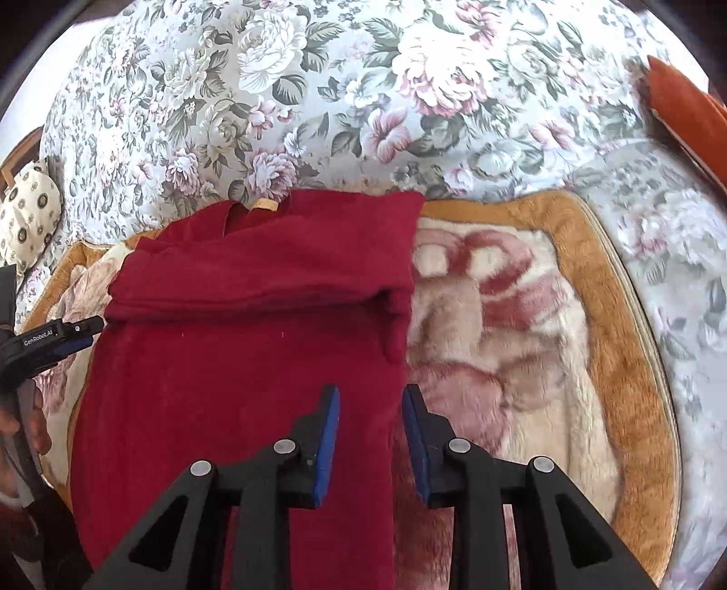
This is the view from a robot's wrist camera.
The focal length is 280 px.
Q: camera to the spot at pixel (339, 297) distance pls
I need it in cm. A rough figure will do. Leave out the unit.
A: 19
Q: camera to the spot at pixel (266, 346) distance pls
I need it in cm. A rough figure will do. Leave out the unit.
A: 20
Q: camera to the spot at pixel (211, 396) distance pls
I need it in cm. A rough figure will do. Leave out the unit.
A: 17
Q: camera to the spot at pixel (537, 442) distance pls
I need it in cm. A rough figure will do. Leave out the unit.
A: 14
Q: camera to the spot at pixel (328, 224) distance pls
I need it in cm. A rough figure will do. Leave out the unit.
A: 24
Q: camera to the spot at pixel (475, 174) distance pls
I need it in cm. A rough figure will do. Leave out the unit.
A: 28
